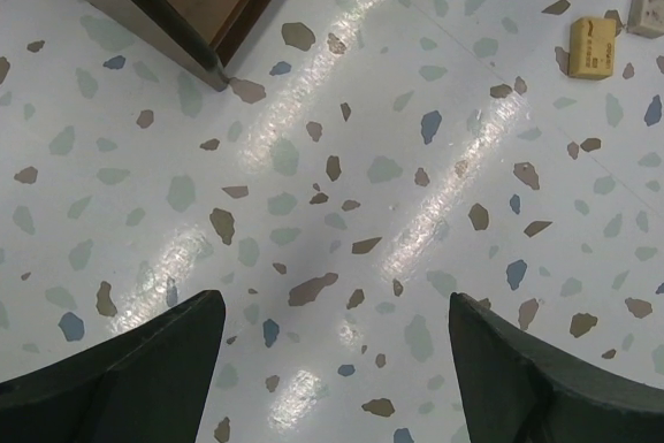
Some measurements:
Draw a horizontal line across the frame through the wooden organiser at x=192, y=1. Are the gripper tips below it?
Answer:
yes
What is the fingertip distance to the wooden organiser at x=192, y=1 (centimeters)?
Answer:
roughly 14.4 cm
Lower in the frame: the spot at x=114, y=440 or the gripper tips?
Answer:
the spot at x=114, y=440
